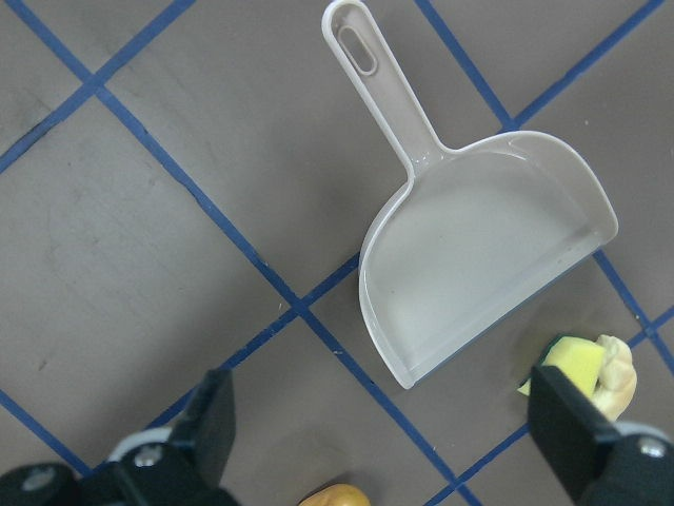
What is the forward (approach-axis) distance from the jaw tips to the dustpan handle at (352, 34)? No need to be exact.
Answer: 0.27 m along the approach axis.
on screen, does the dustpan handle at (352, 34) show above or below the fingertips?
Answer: In the image, the dustpan handle at (352, 34) is above the fingertips.
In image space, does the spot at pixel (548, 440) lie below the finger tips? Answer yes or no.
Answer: Yes.
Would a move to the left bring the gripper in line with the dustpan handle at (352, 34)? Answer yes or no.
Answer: yes
